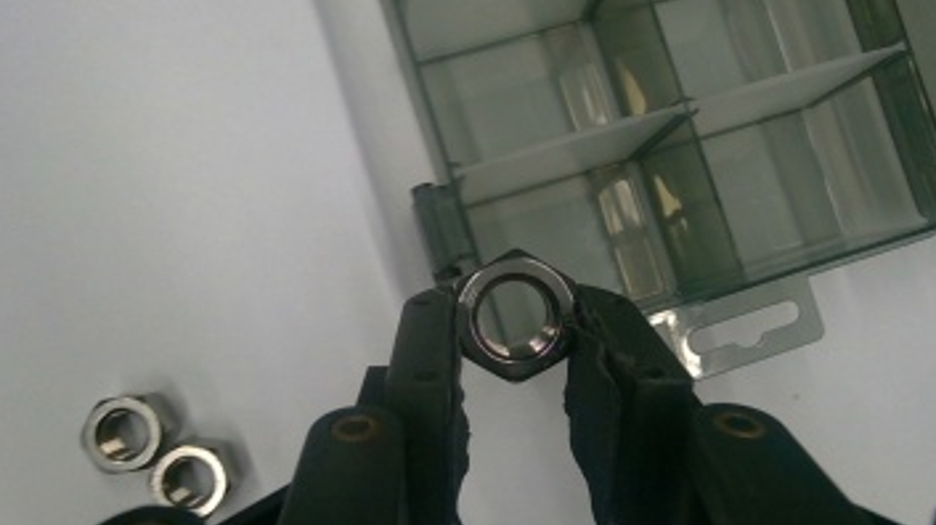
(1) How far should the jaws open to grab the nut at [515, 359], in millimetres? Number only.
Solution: 19
